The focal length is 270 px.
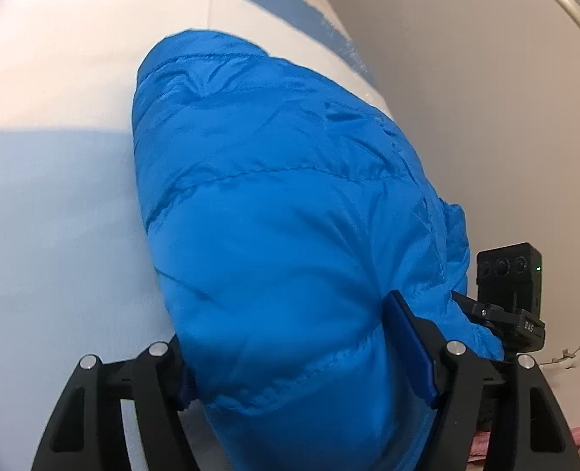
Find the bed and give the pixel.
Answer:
(40, 224)

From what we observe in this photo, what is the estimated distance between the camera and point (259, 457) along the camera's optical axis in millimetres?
77

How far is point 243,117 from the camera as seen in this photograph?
10.6 cm

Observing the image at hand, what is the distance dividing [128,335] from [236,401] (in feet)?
0.290

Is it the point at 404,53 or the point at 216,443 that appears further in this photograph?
the point at 404,53

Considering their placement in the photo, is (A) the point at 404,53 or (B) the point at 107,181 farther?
(A) the point at 404,53

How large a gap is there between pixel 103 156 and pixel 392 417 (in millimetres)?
219

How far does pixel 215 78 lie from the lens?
12.0cm

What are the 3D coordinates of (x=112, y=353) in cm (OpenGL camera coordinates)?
(-10.2, -6.7, -11.4)

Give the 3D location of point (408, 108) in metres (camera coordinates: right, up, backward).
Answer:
(0.398, 0.434, -0.761)

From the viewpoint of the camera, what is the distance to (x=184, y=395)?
0.066m

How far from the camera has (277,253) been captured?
0.288 ft

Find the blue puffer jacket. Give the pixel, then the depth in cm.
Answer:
[289,215], 9.2 cm

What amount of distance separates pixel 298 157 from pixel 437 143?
827mm

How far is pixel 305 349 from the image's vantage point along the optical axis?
81mm

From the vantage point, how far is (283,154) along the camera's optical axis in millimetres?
102

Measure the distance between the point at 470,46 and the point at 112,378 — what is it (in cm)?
110.1

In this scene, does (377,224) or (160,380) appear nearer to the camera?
(160,380)

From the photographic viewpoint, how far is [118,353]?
11.6 cm
